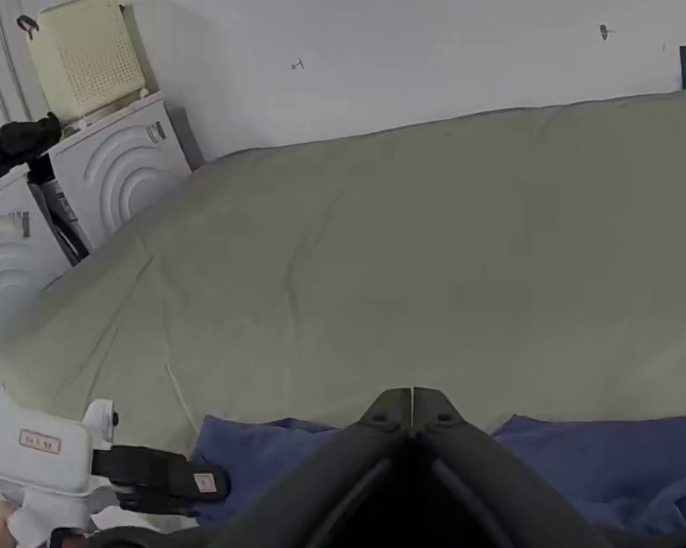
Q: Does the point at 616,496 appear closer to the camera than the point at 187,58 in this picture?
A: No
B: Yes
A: B
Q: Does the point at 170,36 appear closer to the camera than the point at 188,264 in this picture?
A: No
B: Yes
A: A
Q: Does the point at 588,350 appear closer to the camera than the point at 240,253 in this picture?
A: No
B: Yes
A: B
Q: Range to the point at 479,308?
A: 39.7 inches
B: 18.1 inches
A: B
